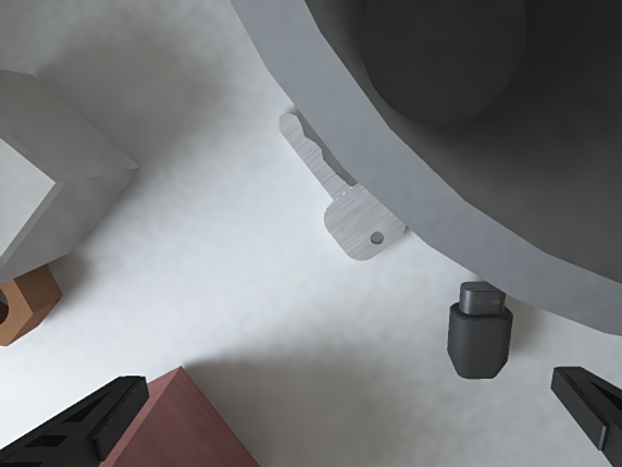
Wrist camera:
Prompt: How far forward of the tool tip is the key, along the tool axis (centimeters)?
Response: 4.6

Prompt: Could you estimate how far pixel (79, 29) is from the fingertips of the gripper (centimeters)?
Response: 11.2

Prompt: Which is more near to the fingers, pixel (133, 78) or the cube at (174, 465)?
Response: cube at (174, 465)

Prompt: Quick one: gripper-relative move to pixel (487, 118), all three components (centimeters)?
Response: 3.4 to the right, then 5.1 up, then 3.6 forward

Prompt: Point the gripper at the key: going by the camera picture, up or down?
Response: up

